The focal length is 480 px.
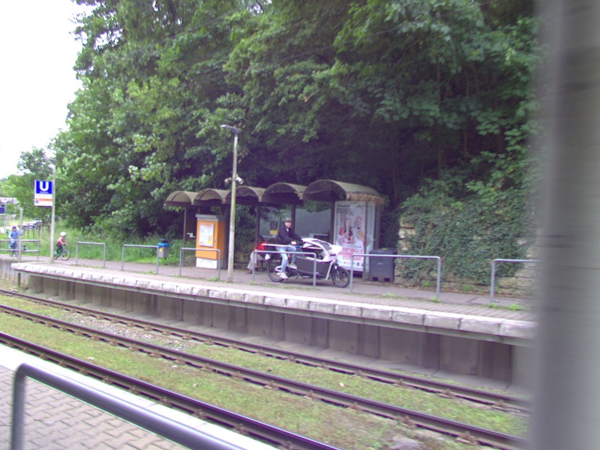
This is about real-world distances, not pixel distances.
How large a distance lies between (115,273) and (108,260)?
4.32 m

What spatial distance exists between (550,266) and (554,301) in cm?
71

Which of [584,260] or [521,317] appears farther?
[584,260]

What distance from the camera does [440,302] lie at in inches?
402

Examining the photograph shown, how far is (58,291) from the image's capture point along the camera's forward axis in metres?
17.5

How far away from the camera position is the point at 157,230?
24.1 meters

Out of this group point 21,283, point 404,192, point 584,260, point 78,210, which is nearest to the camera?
point 584,260

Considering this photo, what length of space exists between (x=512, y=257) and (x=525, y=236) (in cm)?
55

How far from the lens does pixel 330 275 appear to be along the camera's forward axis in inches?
496

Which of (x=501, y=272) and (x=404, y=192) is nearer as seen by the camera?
(x=501, y=272)

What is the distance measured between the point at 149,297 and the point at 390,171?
8324mm

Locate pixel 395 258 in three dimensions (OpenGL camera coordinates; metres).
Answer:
(2.49, -0.85, -13.16)

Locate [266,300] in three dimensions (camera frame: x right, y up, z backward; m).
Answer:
(-0.75, -1.63, -10.71)

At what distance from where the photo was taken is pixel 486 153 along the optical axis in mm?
15124

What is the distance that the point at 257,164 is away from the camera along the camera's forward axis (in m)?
19.8

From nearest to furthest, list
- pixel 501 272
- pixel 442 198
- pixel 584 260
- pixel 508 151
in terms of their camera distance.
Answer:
pixel 584 260 → pixel 501 272 → pixel 442 198 → pixel 508 151

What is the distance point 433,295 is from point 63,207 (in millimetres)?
24381

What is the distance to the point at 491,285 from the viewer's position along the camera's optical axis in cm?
1160

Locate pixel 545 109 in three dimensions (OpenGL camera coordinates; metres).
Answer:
(5.40, 2.49, -11.34)

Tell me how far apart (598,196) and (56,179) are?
25.2 metres

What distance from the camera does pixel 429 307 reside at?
1006 centimetres

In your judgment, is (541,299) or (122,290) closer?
(541,299)

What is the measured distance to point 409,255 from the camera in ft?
41.9
